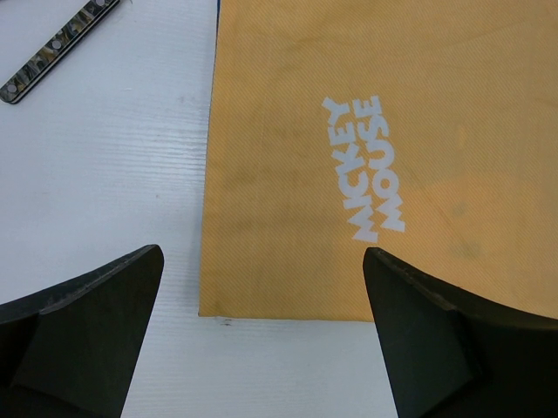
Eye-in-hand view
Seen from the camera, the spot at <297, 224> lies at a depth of 0.285 m.
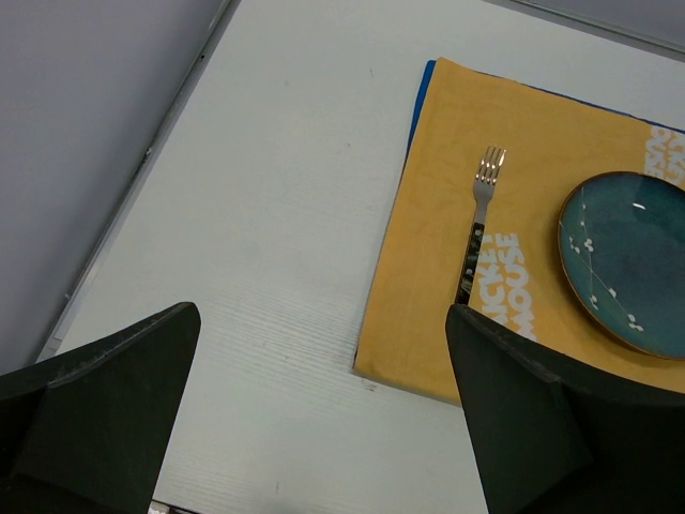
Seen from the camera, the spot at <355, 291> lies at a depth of 0.420 m.
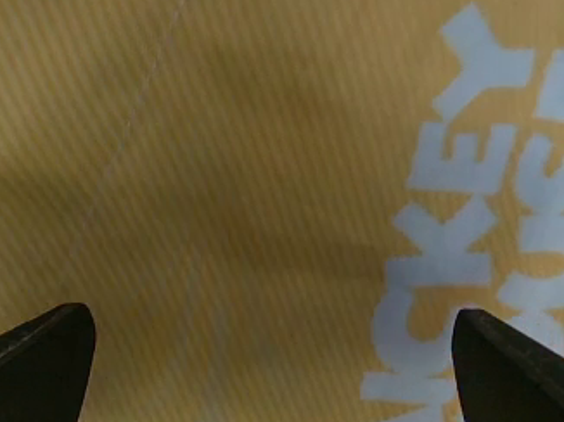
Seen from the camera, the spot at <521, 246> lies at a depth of 0.161 m.
